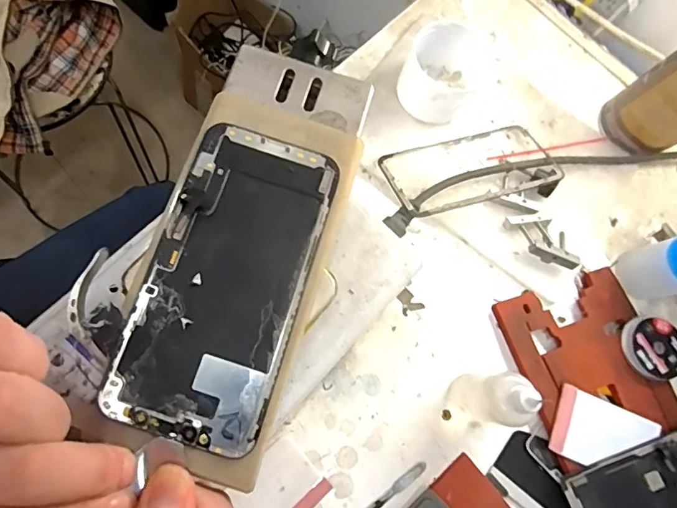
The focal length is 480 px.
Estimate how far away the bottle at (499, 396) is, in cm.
32.9
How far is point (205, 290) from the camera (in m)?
0.211
